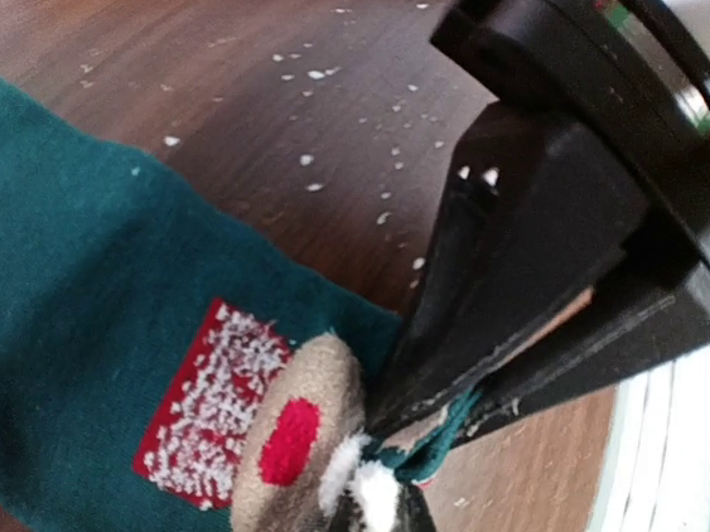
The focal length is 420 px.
### Are the camera and the point at (30, 337) more than 40 millimetres apart? Write 1 for yes and 0 for no.
1

### How far off is the point at (473, 0) from the point at (652, 429) (millimetres)? A rough figure will do.
210 millimetres.

### How far apart, point to point, are the point at (29, 115) and the point at (30, 337) (millimetres)? A rough figure will do.
61 millimetres.

